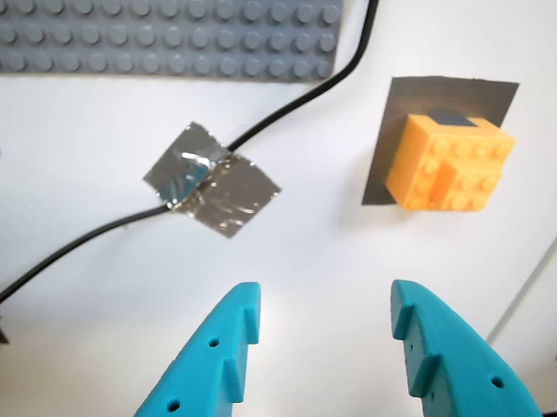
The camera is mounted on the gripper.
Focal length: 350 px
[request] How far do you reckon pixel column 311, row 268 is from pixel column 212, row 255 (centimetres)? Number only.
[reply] 4.9
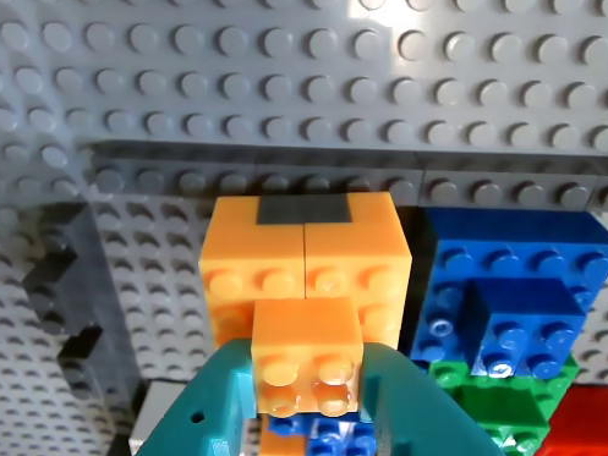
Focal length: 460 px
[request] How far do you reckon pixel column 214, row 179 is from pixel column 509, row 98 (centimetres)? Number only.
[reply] 5.5
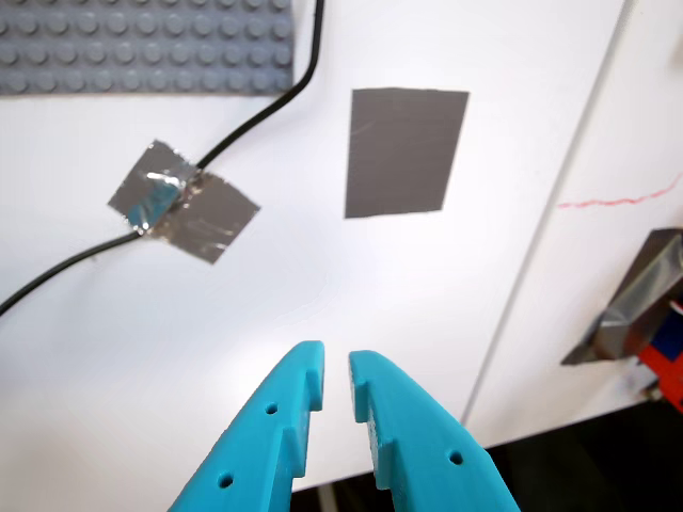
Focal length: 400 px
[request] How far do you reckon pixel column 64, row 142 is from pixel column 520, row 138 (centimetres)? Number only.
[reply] 17.1
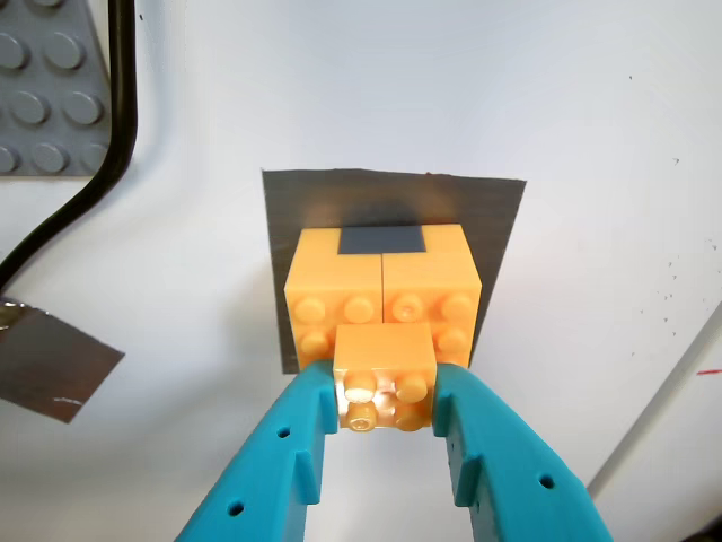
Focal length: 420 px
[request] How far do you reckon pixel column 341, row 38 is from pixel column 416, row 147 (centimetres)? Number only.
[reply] 2.0
